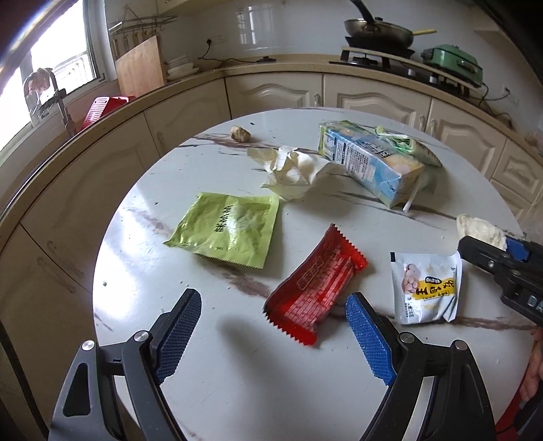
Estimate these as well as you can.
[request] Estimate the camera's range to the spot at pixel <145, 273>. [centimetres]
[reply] 18
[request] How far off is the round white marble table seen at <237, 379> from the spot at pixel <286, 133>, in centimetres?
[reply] 36
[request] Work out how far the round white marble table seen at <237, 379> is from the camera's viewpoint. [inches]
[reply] 5
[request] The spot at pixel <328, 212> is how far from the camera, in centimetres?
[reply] 21
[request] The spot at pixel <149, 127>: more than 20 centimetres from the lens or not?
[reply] yes
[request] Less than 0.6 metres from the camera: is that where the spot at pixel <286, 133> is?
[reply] yes
